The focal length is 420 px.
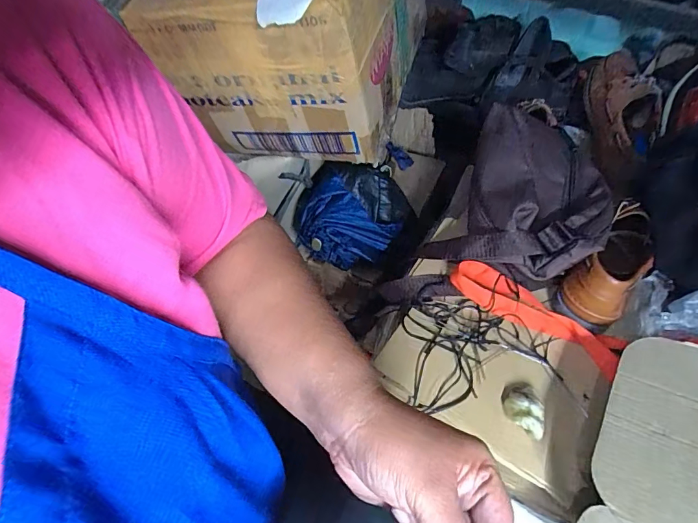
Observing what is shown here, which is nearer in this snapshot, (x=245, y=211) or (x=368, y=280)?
(x=245, y=211)

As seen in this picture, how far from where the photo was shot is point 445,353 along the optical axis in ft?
1.395

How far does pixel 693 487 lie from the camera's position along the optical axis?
0.297 meters

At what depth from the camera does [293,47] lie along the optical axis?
39.0cm

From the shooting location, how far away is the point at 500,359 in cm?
42.6

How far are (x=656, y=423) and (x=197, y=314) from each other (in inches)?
14.34

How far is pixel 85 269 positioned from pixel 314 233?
397 mm

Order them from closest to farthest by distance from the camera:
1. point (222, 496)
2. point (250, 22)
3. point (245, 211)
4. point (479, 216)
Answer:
point (222, 496) < point (245, 211) < point (250, 22) < point (479, 216)

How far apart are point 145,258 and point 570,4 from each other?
802 mm

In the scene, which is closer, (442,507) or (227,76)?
(442,507)

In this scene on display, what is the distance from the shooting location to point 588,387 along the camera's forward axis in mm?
416

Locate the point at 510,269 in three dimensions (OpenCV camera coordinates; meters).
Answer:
(0.183, 0.009, 0.471)

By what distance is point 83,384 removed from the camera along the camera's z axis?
17.2 centimetres

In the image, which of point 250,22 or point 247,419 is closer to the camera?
point 247,419

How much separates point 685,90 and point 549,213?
353 mm

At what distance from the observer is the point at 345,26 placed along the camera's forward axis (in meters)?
0.370

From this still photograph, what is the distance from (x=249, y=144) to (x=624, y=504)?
1.671ft

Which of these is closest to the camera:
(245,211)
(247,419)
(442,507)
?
(442,507)

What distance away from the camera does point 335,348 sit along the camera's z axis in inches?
10.48

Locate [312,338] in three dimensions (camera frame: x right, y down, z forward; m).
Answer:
(-0.023, 0.050, 0.269)

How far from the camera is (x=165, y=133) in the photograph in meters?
0.231

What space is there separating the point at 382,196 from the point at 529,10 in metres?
0.518

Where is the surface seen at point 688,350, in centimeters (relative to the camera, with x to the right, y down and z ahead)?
(30.9, 8.1, 37.8)
